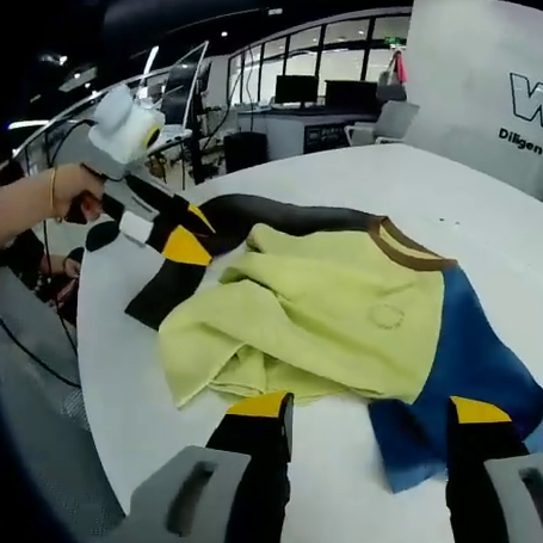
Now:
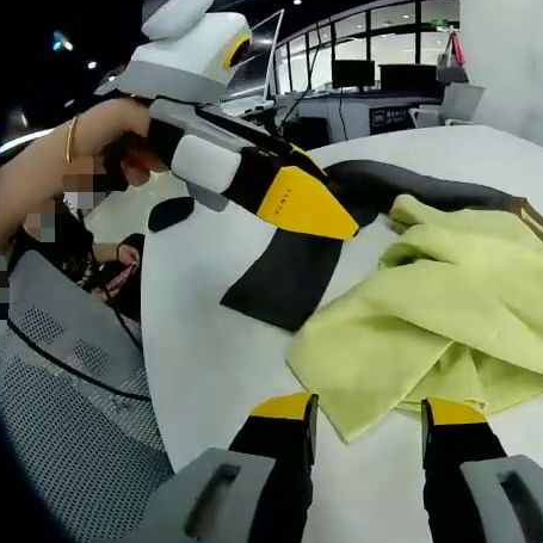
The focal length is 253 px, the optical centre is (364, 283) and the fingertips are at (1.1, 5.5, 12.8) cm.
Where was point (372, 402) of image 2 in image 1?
[192, 381]
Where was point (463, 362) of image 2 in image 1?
[253, 361]
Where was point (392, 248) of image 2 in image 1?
[225, 271]
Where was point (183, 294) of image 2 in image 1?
[104, 304]
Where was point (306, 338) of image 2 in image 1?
[159, 336]
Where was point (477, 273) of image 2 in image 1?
[287, 291]
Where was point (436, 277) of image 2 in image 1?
[237, 294]
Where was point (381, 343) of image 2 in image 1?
[201, 341]
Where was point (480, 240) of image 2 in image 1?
[301, 262]
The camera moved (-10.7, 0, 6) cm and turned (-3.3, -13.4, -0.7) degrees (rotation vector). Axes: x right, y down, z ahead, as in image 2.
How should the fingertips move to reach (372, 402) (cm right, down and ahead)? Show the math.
Match in image 1: (192, 381)
Lens distortion: too large to triangulate
Depth ~ 13.8 cm
Right of the camera ~ 0.4 cm
Down from the camera ~ 7.1 cm
Offset = (right, down, depth) - fingertips = (0.4, 7.1, 13.8) - (1.1, 5.5, 12.8) = (-0.7, 1.6, 1.0) cm
Is that point where the fingertips would close? maybe
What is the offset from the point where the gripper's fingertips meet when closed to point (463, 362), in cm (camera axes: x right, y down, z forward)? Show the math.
Match in image 1: (253, 361)
Lens distortion: too large to triangulate
Depth ~ 14.4 cm
Right of the camera ~ 6.2 cm
Down from the camera ~ 4.9 cm
Offset = (right, down, depth) - fingertips = (6.2, 4.9, 14.4) - (1.1, 5.5, 12.8) = (5.1, -0.6, 1.6) cm
Is that point where the fingertips would close? no
